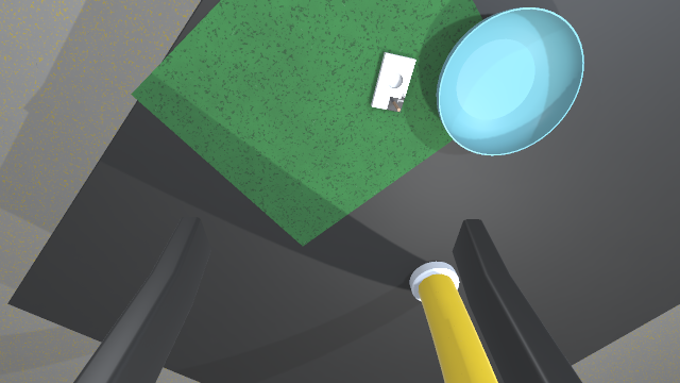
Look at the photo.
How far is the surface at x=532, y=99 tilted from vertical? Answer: 65 degrees
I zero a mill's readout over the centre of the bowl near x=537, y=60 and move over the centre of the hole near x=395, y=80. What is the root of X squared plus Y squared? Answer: 14.2 centimeters
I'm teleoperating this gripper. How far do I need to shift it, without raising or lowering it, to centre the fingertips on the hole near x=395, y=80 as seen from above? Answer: 10.1 centimeters
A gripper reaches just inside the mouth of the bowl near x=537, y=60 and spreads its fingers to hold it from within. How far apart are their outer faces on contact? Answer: 18.2 centimeters
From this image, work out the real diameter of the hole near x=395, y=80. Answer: 2.1 centimeters
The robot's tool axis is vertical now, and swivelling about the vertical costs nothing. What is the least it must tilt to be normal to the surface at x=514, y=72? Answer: 0 degrees
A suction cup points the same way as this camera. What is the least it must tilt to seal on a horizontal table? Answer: 30 degrees
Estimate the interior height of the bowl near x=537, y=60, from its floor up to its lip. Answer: 4.3 centimeters
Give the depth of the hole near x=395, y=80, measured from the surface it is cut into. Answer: 0.8 centimeters
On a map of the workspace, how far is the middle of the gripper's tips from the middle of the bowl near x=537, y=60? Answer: 24.3 centimeters
